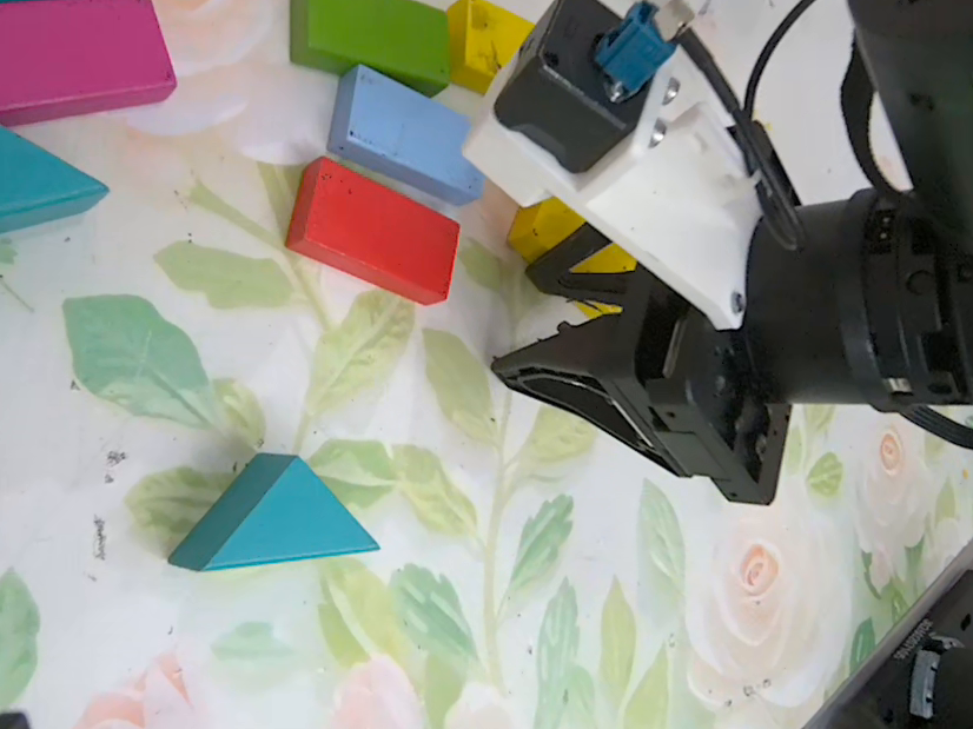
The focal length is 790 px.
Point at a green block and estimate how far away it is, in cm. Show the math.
Position in the image: (356, 24)
Opposite edges: (291, 11), (448, 50)
Size in the image = sqrt((448 - 291)^2 + (50 - 11)^2) = 162 px
Real size: about 6.2 cm
Distance = focal length * real size / size in the image = 790 * 6.2 / 162 = 30.2 cm
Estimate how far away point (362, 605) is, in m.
0.272
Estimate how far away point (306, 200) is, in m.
0.271
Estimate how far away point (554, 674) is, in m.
0.316
